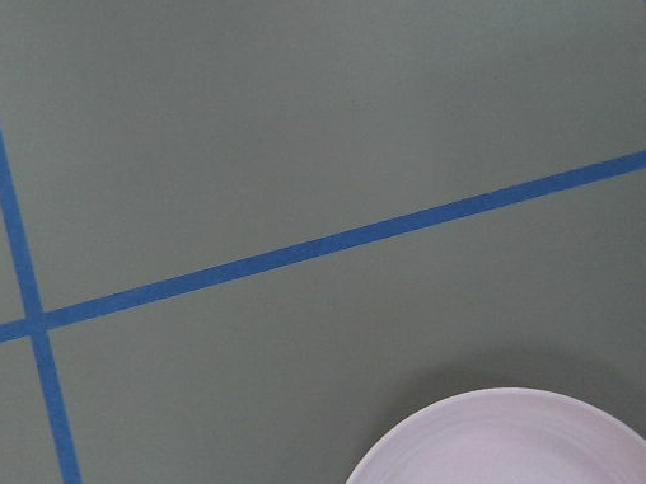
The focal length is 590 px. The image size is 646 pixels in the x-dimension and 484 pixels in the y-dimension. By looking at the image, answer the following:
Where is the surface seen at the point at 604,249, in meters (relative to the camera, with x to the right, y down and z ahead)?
(0.163, 0.004, 0.344)

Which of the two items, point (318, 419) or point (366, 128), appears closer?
point (318, 419)

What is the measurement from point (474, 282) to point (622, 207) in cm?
9.8

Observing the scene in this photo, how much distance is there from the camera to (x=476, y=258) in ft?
1.124

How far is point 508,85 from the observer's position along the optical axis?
0.356 meters

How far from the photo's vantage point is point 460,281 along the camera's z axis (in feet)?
1.118

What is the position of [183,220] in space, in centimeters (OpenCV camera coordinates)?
(-8.1, -1.3, 34.5)

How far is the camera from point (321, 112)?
35.3 centimetres

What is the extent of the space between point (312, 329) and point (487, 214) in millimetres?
122

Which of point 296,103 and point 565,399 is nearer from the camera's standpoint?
point 565,399

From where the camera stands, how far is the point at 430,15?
0.361 metres

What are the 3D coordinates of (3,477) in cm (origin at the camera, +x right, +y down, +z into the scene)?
(-17.9, 13.2, 32.6)

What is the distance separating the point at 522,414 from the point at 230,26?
0.281 m

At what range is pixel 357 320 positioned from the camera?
338 mm

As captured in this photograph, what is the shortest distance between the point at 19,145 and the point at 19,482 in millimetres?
194

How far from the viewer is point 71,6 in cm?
36.1

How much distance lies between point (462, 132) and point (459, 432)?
0.172 meters

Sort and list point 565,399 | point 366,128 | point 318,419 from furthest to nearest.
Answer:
point 366,128, point 318,419, point 565,399

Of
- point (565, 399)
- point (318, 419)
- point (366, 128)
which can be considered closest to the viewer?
point (565, 399)

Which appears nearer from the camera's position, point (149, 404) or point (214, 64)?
point (149, 404)

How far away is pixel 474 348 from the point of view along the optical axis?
33.6 centimetres

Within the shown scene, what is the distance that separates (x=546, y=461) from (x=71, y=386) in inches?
10.57

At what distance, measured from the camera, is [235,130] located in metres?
0.352
